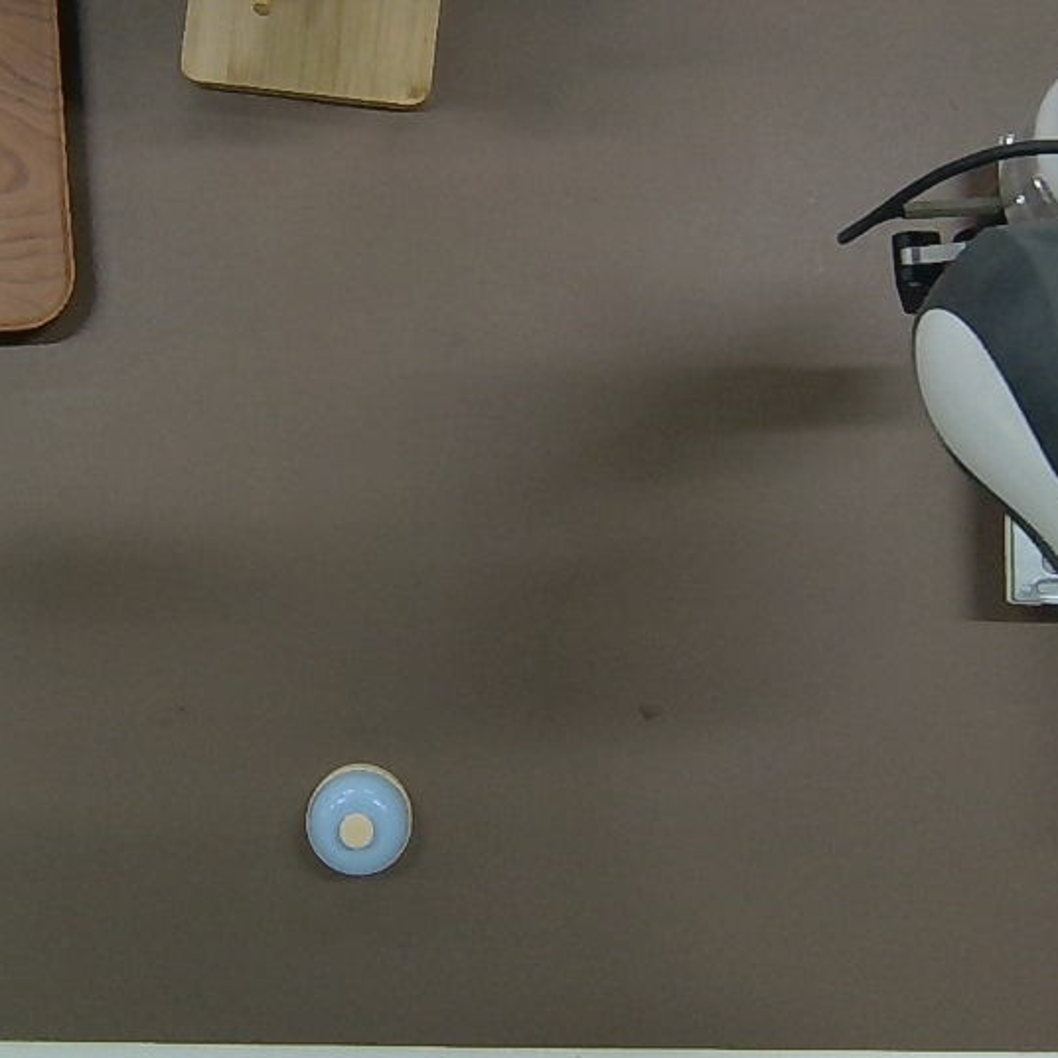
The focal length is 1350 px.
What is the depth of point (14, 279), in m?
0.849
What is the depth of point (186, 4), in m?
0.872
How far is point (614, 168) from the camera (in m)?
0.871
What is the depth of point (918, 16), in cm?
87.9
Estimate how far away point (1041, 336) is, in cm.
43.2
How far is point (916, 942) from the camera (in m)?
0.827
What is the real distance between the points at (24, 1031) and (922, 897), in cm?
55.3
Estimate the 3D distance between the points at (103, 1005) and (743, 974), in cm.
38.8
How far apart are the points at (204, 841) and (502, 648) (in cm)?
21.8
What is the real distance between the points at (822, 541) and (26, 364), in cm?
51.2
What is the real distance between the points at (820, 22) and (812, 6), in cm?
1.1
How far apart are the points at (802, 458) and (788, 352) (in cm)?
6.8
